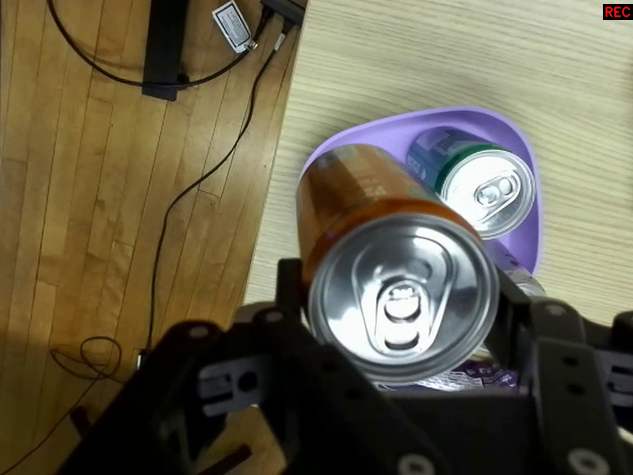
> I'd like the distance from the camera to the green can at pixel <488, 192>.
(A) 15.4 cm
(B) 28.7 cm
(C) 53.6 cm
(B)
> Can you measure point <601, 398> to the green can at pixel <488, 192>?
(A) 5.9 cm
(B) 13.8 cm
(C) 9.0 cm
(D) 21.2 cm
(D)
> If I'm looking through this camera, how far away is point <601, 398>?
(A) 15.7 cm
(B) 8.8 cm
(B)
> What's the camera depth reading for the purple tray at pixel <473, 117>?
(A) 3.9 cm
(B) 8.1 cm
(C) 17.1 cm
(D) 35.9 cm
(D)
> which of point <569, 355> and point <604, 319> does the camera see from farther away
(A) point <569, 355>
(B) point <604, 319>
(B)
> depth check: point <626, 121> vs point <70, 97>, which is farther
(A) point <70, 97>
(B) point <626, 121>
(A)
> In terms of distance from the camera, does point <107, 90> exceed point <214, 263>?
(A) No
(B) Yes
(A)
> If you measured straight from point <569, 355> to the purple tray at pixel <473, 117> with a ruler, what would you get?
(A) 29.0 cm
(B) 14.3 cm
(A)
